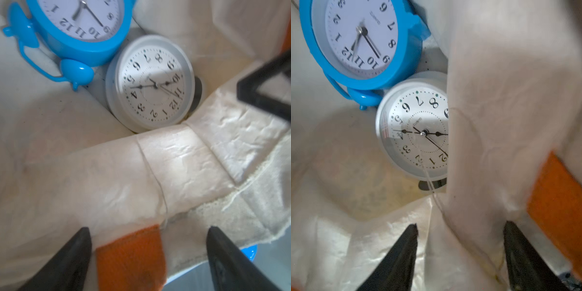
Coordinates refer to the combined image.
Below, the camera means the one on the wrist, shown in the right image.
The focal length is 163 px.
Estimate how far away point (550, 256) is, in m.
0.086
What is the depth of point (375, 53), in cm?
16.0
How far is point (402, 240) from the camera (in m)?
0.079
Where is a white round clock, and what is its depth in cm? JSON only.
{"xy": [415, 131], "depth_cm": 17.3}
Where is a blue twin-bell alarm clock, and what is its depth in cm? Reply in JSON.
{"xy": [359, 37], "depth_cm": 15.9}
